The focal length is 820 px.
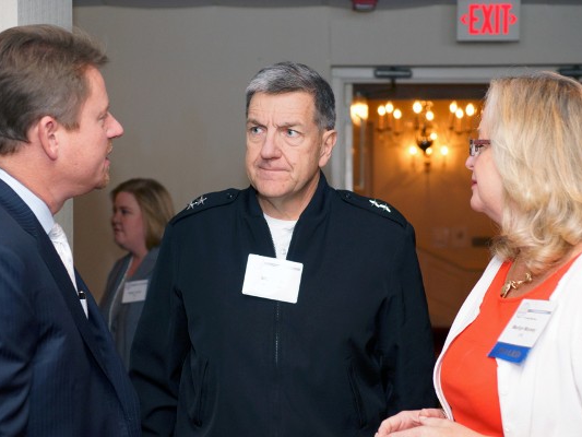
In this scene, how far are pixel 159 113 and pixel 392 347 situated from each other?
11.0 ft

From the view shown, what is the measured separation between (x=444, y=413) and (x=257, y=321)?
0.59 m

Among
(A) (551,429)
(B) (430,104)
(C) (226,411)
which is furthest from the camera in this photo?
(B) (430,104)

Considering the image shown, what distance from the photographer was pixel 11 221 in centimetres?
163

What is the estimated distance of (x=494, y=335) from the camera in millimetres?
1772

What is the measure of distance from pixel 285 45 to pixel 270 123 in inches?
119

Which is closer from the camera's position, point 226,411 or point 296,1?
point 226,411

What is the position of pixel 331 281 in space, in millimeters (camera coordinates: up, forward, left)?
(-178, 2321, -115)

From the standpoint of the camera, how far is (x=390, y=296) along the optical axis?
2.34m

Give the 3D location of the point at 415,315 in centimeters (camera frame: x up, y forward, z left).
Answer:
(-28, 237, -36)

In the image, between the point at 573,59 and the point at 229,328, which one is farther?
the point at 573,59

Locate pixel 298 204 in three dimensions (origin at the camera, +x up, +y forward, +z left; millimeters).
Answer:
(40, 2389, -22)

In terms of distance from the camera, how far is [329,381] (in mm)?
2235

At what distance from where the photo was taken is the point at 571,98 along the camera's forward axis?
170 centimetres

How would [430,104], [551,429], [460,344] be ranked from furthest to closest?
[430,104] > [460,344] > [551,429]

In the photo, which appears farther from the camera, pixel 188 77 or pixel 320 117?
pixel 188 77

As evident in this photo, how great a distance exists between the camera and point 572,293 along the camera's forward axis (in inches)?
62.2

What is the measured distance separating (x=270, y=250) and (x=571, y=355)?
1.01 metres

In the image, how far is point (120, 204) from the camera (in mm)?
4570

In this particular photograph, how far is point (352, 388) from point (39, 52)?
1.19 metres

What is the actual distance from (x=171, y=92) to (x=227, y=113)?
15.2 inches

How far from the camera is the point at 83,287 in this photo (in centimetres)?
201

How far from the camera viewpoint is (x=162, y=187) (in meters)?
4.63
